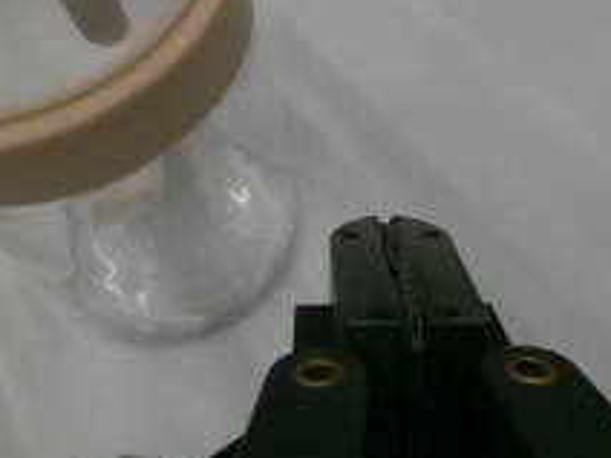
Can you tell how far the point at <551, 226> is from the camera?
I'd say 0.181 metres.

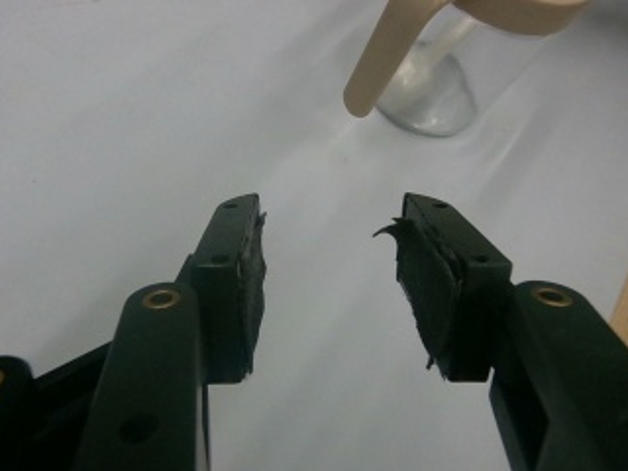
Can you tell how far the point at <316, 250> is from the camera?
I'd say 0.204 metres.

